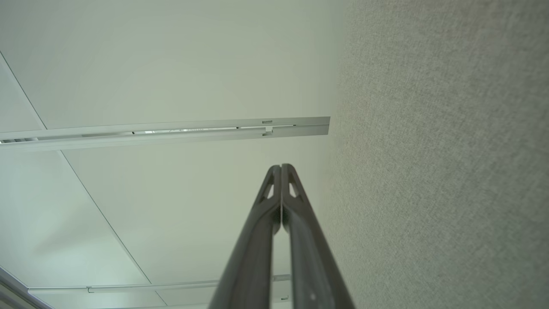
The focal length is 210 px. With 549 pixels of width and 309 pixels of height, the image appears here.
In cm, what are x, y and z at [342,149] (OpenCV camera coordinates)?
(10.5, -0.8, 33.3)

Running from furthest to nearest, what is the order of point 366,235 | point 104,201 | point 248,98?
point 104,201, point 248,98, point 366,235

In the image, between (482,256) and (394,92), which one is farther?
(394,92)

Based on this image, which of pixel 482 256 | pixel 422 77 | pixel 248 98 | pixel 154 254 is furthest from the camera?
pixel 154 254

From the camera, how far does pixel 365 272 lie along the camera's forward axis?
270 millimetres

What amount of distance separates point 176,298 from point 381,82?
1752mm

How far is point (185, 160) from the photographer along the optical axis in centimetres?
81.9

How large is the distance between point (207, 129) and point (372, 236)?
644 mm

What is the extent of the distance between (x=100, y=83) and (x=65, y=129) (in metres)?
0.250

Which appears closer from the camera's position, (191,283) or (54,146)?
(54,146)

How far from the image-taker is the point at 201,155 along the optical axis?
0.809 metres

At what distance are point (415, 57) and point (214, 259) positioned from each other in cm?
129.9

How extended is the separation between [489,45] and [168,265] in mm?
1475

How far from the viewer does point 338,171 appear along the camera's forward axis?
1.158ft

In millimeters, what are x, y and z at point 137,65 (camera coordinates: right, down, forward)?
(-417, -270, 628)

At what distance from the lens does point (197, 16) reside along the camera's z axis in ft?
1.850

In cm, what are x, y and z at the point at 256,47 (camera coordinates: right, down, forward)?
(-5.6, -31.1, 61.2)

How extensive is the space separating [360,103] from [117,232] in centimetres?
124.2

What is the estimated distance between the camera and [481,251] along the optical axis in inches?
4.86

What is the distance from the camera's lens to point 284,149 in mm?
816

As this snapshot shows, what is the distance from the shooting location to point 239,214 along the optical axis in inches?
39.42

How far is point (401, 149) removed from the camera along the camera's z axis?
190 millimetres
